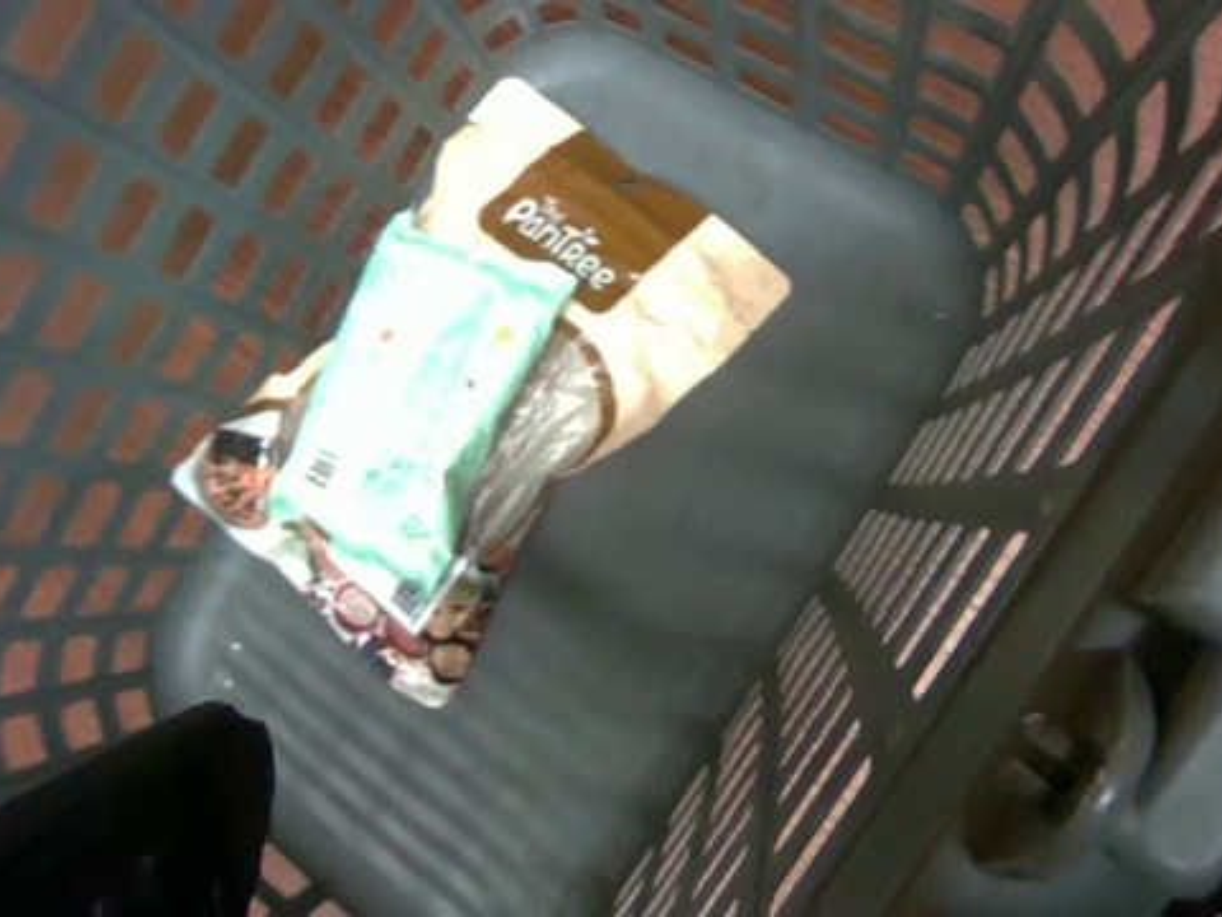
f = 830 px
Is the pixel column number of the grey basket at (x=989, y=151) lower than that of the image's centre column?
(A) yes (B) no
B
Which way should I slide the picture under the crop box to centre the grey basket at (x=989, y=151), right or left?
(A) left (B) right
A
